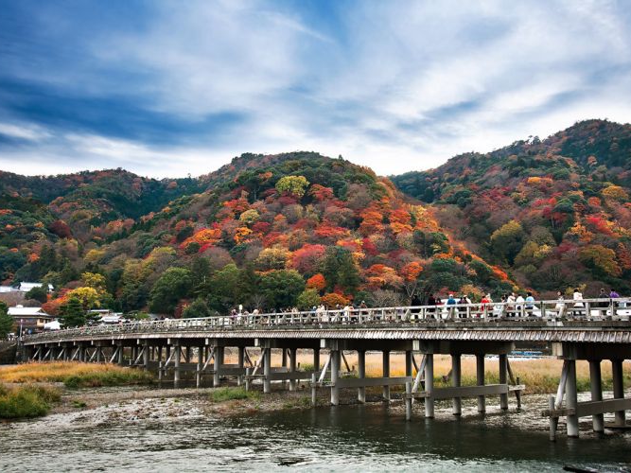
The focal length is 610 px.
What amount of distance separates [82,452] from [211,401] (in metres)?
13.9

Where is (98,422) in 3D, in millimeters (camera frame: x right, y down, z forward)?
(-9371, 8052, 26747)

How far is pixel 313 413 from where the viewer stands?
29051 mm

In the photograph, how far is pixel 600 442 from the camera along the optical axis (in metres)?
20.3

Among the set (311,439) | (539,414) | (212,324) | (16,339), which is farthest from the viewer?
(16,339)

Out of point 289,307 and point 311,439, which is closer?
point 311,439

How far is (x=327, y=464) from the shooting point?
18.3 metres

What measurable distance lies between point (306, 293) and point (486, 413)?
163 feet

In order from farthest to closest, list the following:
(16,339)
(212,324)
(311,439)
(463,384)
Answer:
(16,339)
(212,324)
(463,384)
(311,439)

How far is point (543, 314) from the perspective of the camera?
828 inches

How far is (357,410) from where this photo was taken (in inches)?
1193

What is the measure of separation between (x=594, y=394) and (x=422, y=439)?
20.8ft

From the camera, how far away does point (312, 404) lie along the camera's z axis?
31537 mm

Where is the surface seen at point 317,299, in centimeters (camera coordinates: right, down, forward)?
(24, 788, 7669)

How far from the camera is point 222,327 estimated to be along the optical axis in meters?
42.1

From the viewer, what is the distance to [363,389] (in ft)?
108

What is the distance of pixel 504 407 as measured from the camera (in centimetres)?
2908

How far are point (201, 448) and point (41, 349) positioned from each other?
209ft

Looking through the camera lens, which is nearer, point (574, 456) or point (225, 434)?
point (574, 456)

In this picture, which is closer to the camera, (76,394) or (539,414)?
(539,414)

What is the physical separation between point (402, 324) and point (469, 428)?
16.7 feet

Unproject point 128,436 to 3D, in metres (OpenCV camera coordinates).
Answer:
(-7.06, 7.55, 23.28)

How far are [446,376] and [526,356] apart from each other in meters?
30.3
